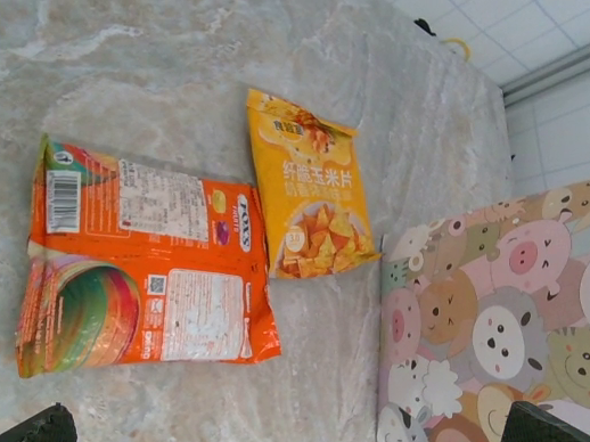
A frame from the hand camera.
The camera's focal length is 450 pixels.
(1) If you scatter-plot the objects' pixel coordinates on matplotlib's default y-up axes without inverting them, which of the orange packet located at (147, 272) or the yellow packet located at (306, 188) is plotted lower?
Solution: the yellow packet
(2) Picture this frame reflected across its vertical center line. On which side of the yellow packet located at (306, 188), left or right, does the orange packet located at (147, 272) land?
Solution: right
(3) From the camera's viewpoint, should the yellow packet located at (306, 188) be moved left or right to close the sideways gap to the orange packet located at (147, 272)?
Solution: left
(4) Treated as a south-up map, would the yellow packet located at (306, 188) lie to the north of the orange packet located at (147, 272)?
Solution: no
